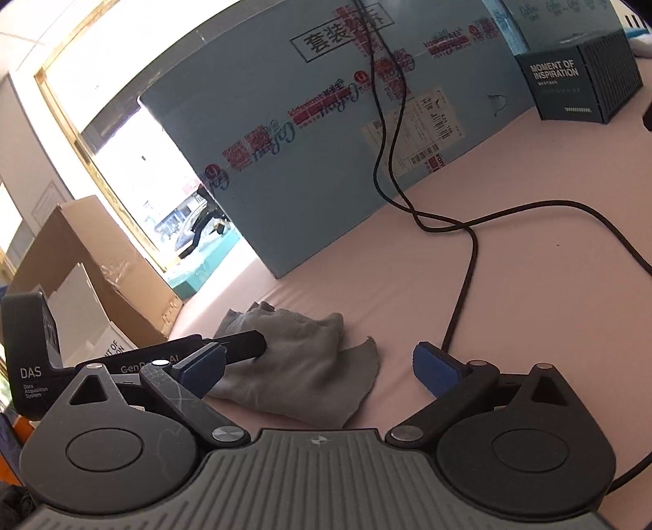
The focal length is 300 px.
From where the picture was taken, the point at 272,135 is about 313 millimeters away.
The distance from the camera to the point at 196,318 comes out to 455 millimeters.
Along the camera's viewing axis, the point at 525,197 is 207 millimeters out.
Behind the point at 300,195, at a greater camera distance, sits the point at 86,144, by 1337 millimeters.
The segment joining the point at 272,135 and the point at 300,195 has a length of 77 millimeters.
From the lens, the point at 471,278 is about 182 millimeters away.
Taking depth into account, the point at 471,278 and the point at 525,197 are 102 millimeters apart.
